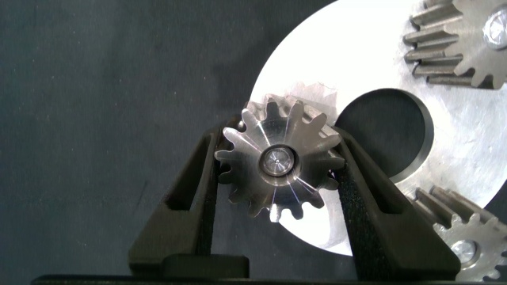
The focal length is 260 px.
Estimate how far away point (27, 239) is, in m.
0.151
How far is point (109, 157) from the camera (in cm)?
13.7
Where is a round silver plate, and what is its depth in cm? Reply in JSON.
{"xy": [467, 150], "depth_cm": 12.5}
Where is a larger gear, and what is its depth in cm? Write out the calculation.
Location: (277, 169)
Edges: (261, 210), (301, 101)
Size in pixels = sqrt((301 - 261)^2 + (210 - 101)^2) = 116 px
Physical size ≈ 4.5 cm
Depth = focal length * physical size / size in pixels = 260 * 4.5 / 116 = 10.1 cm
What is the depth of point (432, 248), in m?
0.067
